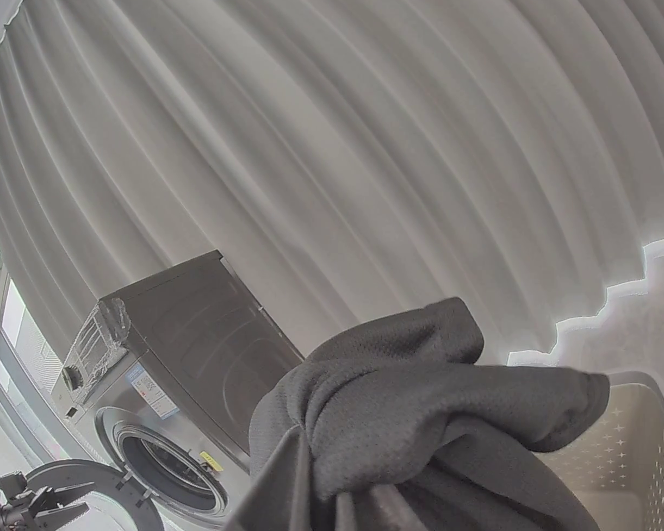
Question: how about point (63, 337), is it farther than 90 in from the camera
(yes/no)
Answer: no

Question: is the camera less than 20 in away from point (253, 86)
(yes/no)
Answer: no

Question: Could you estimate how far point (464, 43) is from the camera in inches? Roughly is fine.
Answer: 22 in

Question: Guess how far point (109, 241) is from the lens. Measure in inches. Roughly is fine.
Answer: 34 in

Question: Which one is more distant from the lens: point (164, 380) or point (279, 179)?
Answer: point (279, 179)

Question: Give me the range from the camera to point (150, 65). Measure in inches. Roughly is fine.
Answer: 29 in

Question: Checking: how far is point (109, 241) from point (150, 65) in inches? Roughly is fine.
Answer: 25 in

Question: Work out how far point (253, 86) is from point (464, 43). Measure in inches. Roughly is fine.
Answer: 22 in

